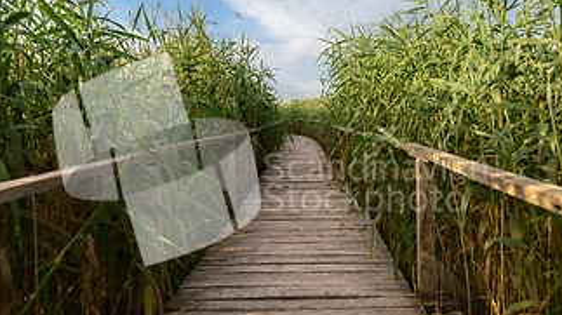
Query: Grasp planning: width of the wooden railing post at (425,234), in m? Return JSON.
Result: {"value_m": 0.09}
Query: What is the distance between the camera and the wooden railing post at (425,234), in m? Return JSON.
Result: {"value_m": 2.66}
